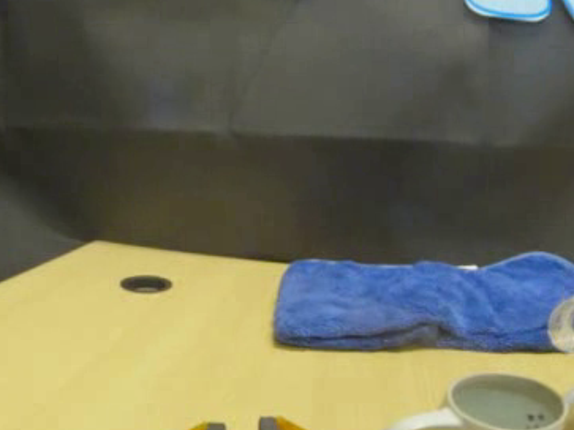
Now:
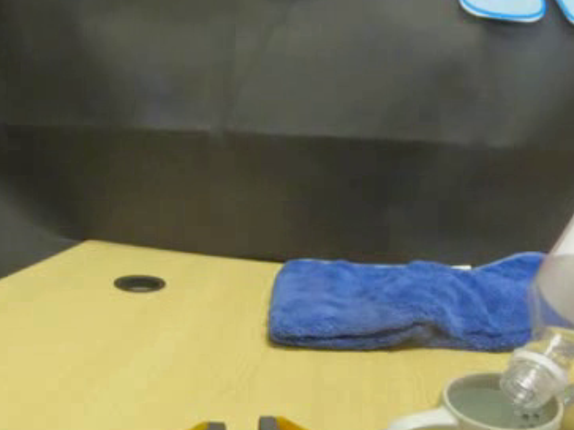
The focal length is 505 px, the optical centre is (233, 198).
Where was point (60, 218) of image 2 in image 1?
[68, 220]
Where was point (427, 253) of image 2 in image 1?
[433, 253]
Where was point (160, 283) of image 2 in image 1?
[166, 284]
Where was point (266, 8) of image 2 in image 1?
[271, 9]
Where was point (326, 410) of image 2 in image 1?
[329, 410]
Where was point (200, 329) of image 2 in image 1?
[205, 330]
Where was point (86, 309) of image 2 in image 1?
[91, 309]
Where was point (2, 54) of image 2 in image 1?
[8, 56]
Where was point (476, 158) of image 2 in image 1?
[482, 158]
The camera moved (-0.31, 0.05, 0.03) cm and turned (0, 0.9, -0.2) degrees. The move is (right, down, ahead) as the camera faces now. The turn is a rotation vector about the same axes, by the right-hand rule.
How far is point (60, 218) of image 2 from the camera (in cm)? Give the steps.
Match in image 1: (68, 220)
Lens distortion: too large to triangulate
Depth: about 71.7 cm
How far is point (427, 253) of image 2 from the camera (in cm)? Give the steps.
Match in image 1: (433, 253)
Lens distortion: too large to triangulate
Depth: about 62.8 cm
